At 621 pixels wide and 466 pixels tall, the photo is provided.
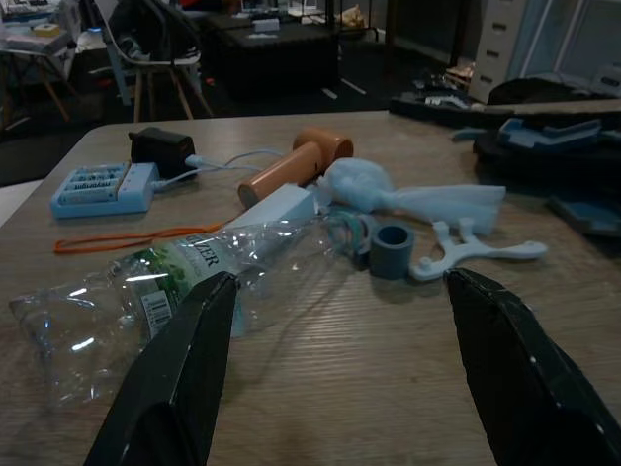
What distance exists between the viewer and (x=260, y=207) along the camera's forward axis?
0.322m

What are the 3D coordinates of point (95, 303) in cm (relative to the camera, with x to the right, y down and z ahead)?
(-10.0, 3.3, 19.1)

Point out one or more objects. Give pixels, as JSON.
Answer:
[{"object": "crushed clear plastic bottle", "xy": [144, 291]}]

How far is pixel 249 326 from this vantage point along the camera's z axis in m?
0.254

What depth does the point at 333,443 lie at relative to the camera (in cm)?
19.5

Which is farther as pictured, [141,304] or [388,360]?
[388,360]

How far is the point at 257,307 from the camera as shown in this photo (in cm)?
26.6

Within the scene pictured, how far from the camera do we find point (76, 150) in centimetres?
48.1

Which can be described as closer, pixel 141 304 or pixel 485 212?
pixel 141 304

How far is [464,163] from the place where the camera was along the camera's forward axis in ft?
1.372

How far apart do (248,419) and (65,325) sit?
0.324 ft

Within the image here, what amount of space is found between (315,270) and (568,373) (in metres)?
0.230

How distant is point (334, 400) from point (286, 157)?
0.741 feet

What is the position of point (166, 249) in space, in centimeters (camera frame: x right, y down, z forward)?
(-7.7, 0.9, 21.8)

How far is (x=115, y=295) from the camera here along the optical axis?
7.77 inches

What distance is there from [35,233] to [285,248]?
218mm

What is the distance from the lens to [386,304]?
268 mm

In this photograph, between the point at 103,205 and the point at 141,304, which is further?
the point at 103,205
